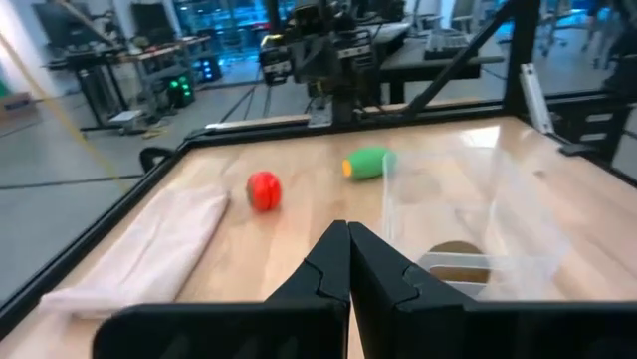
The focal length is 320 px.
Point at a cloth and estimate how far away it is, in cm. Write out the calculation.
Pixel: (140, 273)
Endpoints: (86, 317), (226, 192)
Span in pixels = sqrt((226 - 86)^2 + (317 - 192)^2) = 188 px
Actual span: about 22.8 cm
Depth = focal length * actual span / span in pixels = 320 * 22.8 / 188 = 38.8 cm
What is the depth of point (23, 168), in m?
3.226
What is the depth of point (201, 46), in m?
5.323
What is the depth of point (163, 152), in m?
0.665
